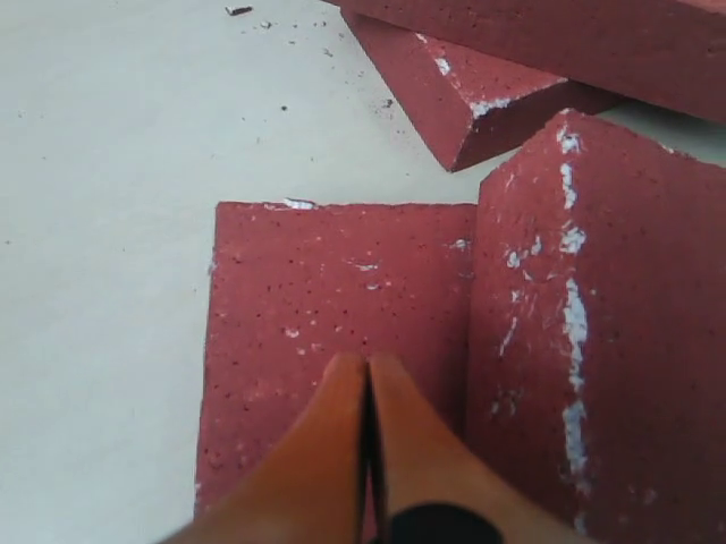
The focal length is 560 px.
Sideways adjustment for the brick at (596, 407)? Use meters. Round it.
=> right 0.05
